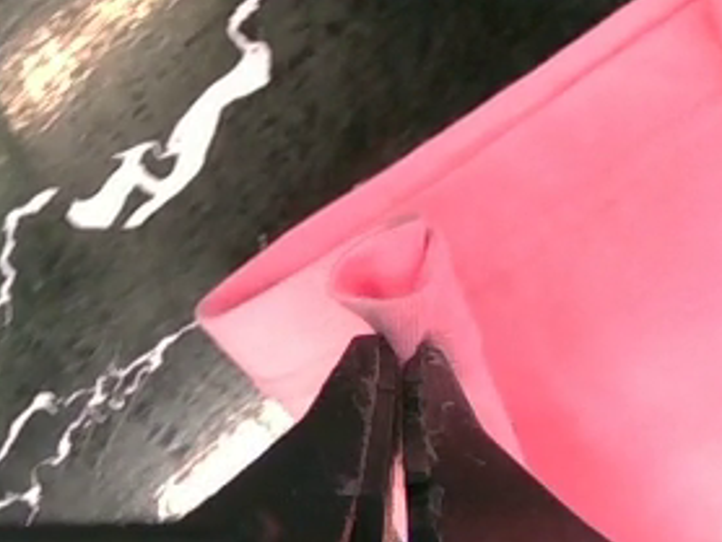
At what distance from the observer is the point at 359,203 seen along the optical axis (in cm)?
20.4

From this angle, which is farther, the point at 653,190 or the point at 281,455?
the point at 653,190

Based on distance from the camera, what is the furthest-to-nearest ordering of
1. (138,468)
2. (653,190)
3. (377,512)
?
(138,468), (653,190), (377,512)

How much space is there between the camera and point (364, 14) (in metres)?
0.20

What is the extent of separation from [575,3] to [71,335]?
0.12 meters

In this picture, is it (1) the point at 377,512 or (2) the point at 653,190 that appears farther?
(2) the point at 653,190

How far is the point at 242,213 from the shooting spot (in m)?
0.21

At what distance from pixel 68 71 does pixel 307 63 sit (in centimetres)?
4.7

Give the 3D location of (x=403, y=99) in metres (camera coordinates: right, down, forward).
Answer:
(0.009, -0.034, 0.200)

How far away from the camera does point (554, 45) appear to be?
19.7 centimetres

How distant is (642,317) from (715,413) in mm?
26

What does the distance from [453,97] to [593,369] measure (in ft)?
0.21

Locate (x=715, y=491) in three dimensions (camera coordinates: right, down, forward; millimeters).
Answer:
(75, 47, 211)

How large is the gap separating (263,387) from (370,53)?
7.3 cm

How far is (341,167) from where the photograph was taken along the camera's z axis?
204 millimetres

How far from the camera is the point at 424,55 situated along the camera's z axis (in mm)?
198

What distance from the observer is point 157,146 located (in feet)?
0.67

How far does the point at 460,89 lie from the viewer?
0.20 metres

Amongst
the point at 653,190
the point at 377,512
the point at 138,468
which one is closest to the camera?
the point at 377,512

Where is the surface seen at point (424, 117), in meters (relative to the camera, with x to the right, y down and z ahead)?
(0.013, -0.031, 0.201)

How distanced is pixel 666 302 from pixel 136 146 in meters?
0.11

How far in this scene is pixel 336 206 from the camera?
204 mm
